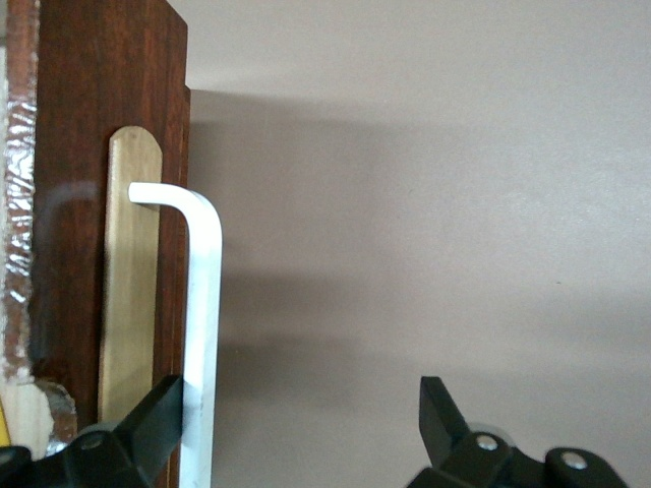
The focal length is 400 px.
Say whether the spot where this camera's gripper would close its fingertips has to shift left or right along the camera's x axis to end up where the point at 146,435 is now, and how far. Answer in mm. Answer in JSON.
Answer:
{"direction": "left", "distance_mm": 44}

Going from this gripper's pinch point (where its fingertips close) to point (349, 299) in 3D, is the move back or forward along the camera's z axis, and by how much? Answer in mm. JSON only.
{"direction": "forward", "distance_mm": 120}

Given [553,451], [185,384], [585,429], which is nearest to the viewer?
[553,451]

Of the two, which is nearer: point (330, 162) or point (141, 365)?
point (141, 365)

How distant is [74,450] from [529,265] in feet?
0.85

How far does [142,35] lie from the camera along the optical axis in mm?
158

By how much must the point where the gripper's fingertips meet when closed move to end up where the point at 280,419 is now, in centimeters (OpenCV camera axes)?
(-2.6, 6.6, 13.0)

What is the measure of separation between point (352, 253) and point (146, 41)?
0.580 ft

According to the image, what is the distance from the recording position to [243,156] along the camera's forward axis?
296 millimetres

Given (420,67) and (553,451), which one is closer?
(553,451)

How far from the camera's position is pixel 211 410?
0.14 meters

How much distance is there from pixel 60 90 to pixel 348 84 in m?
0.20

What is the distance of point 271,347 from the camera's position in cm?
29.5

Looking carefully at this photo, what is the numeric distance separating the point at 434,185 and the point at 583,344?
14.3 centimetres

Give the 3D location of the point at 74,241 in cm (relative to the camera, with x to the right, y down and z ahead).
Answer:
(-8.4, -0.2, 13.0)

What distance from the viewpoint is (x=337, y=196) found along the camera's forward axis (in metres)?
0.28

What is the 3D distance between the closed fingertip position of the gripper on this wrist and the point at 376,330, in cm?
12.5

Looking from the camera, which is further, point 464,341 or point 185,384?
point 464,341

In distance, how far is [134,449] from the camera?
111mm

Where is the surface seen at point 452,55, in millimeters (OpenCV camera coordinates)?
(84, -132, 268)

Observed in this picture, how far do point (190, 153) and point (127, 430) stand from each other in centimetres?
23.3

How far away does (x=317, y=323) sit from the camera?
0.29 m

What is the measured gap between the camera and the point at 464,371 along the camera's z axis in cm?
27.1

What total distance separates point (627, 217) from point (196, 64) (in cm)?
32.1

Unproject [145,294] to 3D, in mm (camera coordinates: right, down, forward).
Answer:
(-74, 19, 158)

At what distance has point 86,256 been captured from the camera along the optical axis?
0.440 ft

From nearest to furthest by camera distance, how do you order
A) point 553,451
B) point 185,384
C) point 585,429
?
point 553,451, point 185,384, point 585,429
